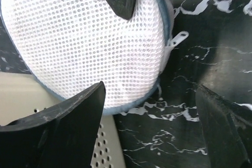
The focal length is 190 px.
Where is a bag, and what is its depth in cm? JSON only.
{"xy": [83, 34], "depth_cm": 16.3}
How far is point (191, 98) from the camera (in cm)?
23.5
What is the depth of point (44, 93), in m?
0.20
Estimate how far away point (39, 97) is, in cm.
19.2
